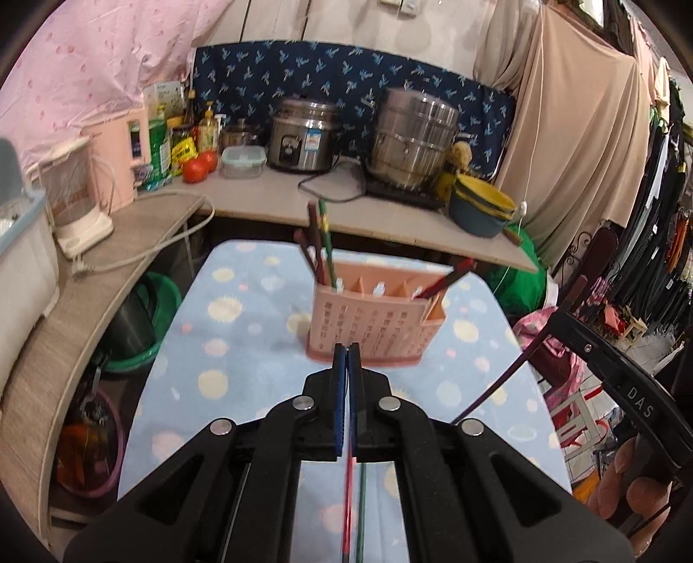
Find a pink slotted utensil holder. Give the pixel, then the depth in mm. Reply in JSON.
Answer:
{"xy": [372, 320], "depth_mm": 334}

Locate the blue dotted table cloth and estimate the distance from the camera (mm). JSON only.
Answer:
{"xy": [243, 346], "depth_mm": 380}

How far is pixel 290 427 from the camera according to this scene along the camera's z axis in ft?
0.212

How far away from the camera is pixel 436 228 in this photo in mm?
773

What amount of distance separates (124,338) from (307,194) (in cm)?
64.2

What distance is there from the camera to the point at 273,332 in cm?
41.3

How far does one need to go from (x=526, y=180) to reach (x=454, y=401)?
42.00 inches

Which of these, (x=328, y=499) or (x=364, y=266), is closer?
(x=328, y=499)

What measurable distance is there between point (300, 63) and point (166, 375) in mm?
1135

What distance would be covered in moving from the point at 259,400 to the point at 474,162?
117.6cm

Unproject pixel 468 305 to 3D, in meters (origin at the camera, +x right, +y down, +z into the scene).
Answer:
(0.277, 0.057, 0.560)

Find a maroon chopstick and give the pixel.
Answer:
(497, 381)

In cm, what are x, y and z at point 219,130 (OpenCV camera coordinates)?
(-51.8, -61.0, 86.2)

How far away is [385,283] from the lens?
375 mm

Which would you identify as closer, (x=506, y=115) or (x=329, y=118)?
(x=329, y=118)

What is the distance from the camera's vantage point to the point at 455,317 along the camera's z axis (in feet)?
1.701

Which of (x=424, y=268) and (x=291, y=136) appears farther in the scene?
(x=291, y=136)

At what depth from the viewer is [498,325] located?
52.8 cm

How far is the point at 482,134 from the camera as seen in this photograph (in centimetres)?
92.3

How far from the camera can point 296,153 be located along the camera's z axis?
79.4 cm
